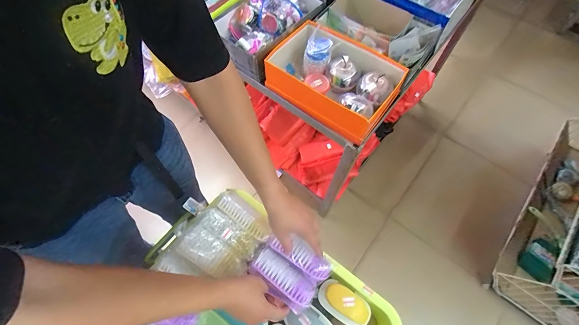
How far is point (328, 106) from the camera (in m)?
0.724
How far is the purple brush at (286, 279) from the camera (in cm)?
57.6
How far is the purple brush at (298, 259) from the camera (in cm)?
58.9
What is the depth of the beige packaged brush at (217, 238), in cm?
60.5
